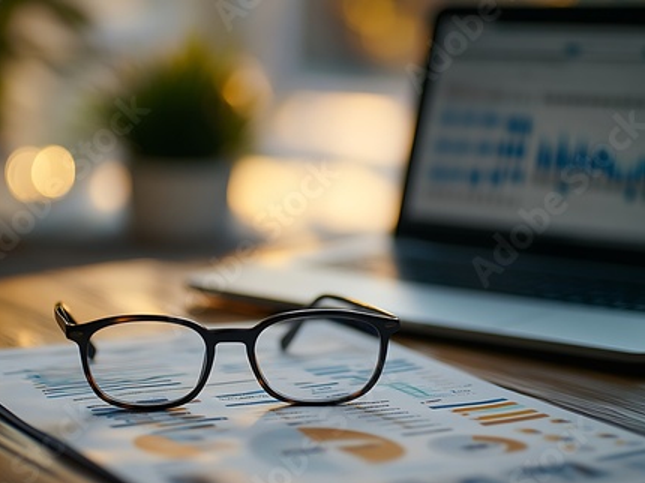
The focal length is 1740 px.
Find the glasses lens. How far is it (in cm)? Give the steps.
Pixel: (318, 357)
Endpoints: (257, 360), (378, 354)
Apparent size = √((378 − 257)² + (360 − 354)²) = 121 px
Physical size ≈ 5.9 cm
Distance from the camera = focal length × physical size / apparent size = 1740 × 5.9 / 121 = 84.8 cm
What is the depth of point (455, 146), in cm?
111.6
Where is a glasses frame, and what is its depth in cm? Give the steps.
Pixel: (234, 336)
Endpoints: (69, 339), (396, 330)
Apparent size = √((396 − 69)² + (339 − 330)²) = 327 px
Physical size ≈ 14.6 cm
Distance from the camera = focal length × physical size / apparent size = 1740 × 14.6 / 327 = 77.7 cm
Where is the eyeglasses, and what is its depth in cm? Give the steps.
Pixel: (270, 348)
Endpoints: (81, 360), (387, 348)
Apparent size = √((387 − 81)² + (360 − 348)²) = 306 px
Physical size ≈ 14.6 cm
Distance from the camera = focal length × physical size / apparent size = 1740 × 14.6 / 306 = 83.0 cm
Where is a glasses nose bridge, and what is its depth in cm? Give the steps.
Pixel: (230, 335)
Endpoints: (210, 335), (249, 336)
Apparent size = √((249 − 210)² + (336 − 335)²) = 39 px
Physical size ≈ 1.7 cm
Distance from the camera = focal length × physical size / apparent size = 1740 × 1.7 / 39 = 75.8 cm
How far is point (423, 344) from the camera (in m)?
0.887
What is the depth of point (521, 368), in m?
0.839
